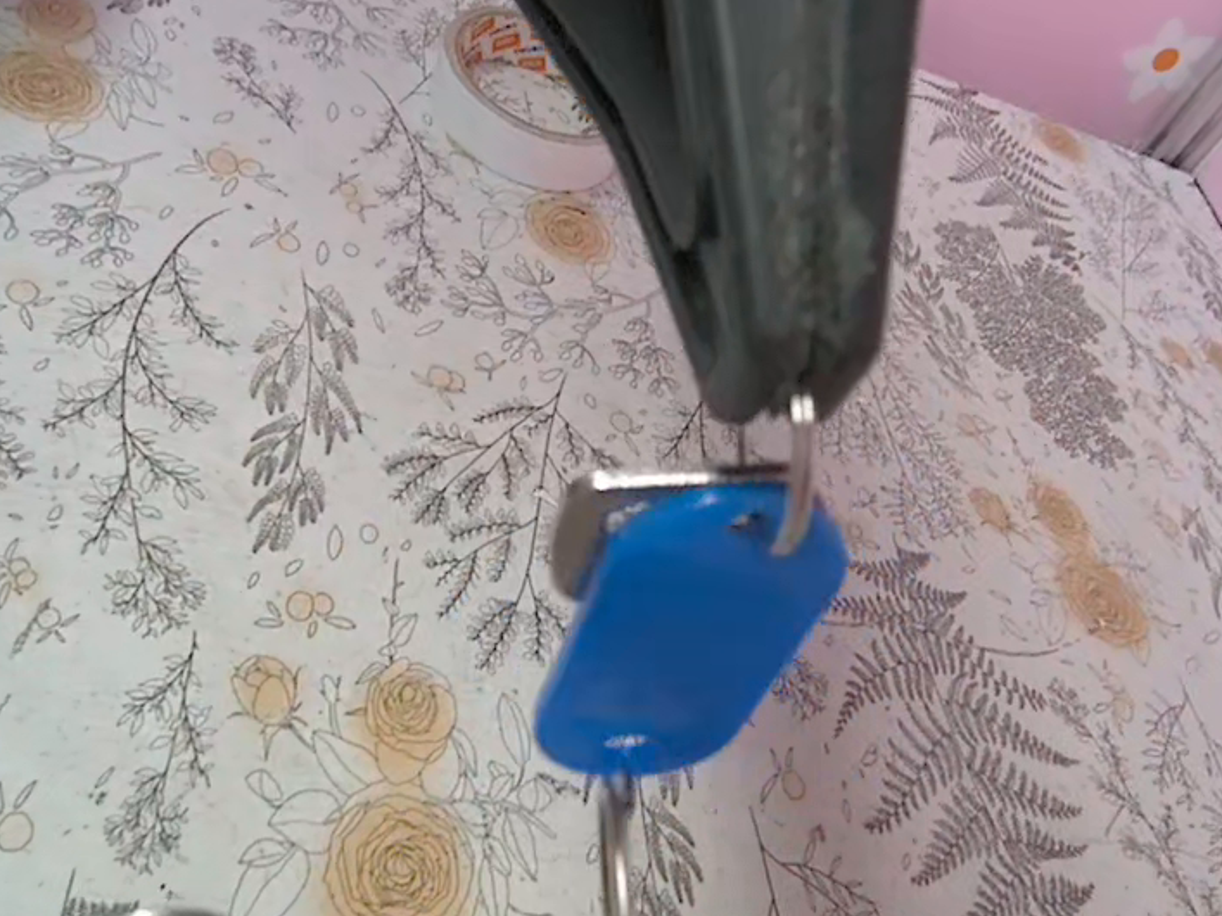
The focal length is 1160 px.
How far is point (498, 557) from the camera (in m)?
0.370
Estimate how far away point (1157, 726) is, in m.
0.447
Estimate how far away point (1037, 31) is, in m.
0.802
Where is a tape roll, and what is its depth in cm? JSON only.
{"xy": [500, 102], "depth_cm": 52.5}
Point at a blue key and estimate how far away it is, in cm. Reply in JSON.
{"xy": [695, 621], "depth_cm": 9.8}
